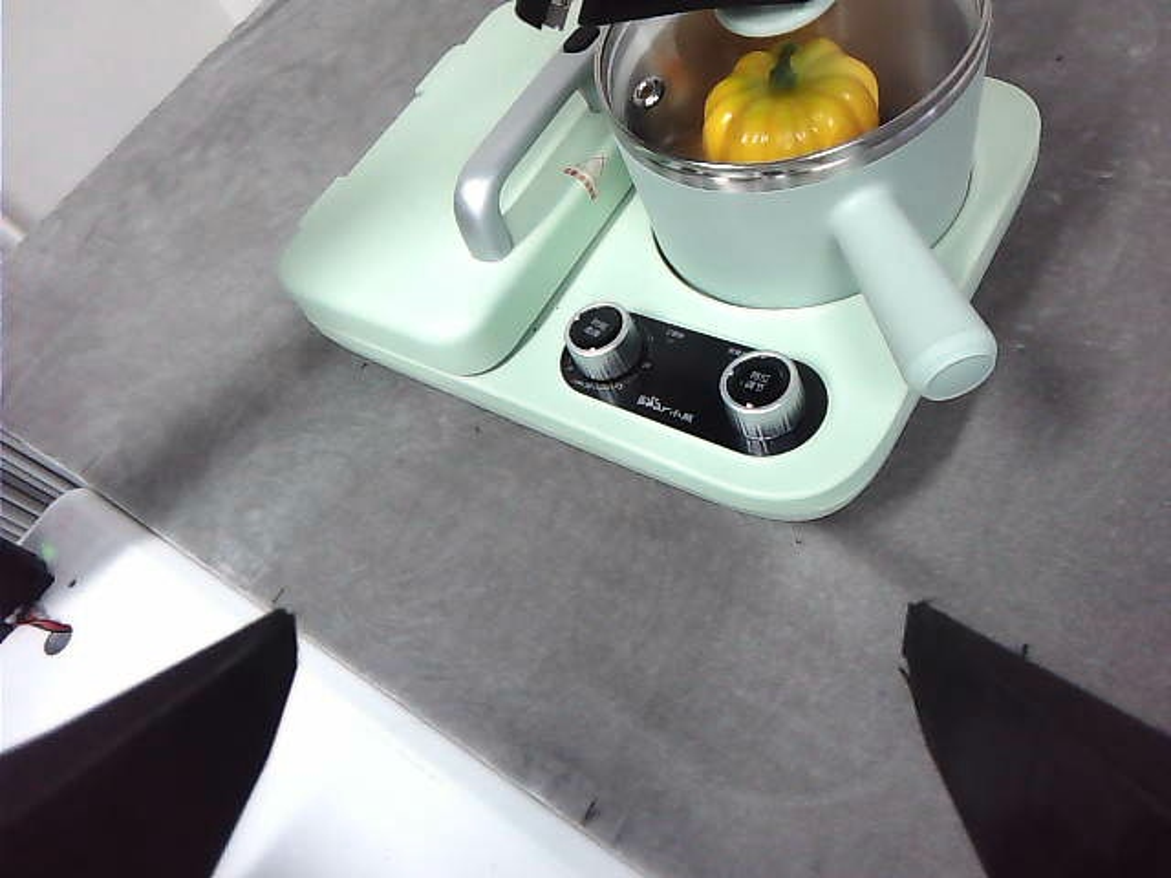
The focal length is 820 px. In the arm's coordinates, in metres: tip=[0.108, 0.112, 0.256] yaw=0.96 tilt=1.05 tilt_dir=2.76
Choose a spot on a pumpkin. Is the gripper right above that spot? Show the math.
Pumpkin: pixel (791, 101)
Where the gripper would land: below the picture
Error right in the picture: about 0.044 m
Error up in the picture: about 0.293 m
Picture right, in the arm's axes = (cos(yaw), sin(yaw)) = (cos(0.96), sin(0.96)) = (0.574, 0.819)
Picture up, in the arm's axes = (-sin(yaw), cos(yaw)) = (-0.819, 0.574)
Move = error right * picture right + error up * picture up = 0.044 * (0.574, 0.819) + 0.293 * (-0.819, 0.574) = (-0.215, 0.204) m
Goal = tip + move = (0.108, 0.112) + (-0.215, 0.204) = (-0.107, 0.316) m
Distance to move = sqrt((-0.215)^2 + 0.204^2) = 0.296 m
Lined up (within 0.02 m)? 0.296 >= 0.02, so no
